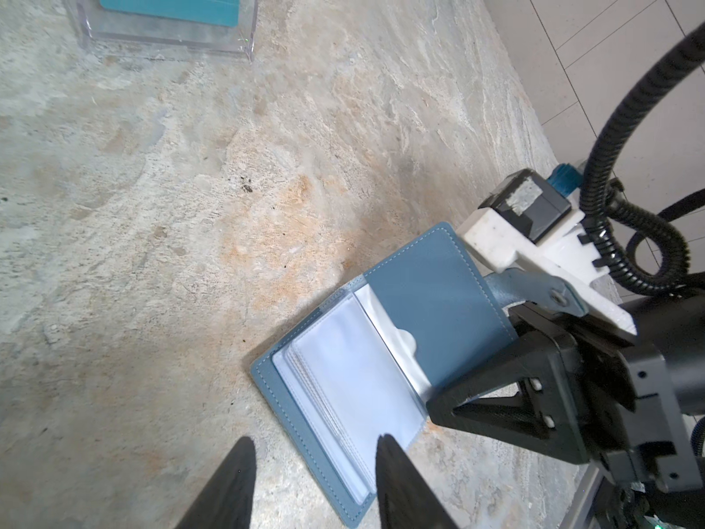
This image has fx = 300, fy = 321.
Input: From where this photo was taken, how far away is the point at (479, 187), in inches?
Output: About 15 in
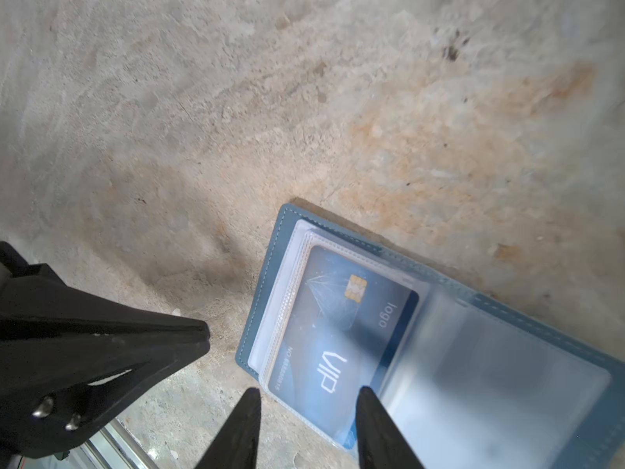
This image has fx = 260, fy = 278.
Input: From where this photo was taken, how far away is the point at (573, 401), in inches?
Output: About 4 in
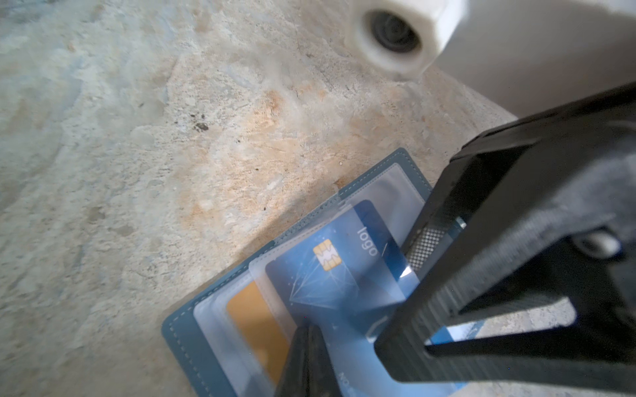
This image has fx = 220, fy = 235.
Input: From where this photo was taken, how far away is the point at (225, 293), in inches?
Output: About 4 in
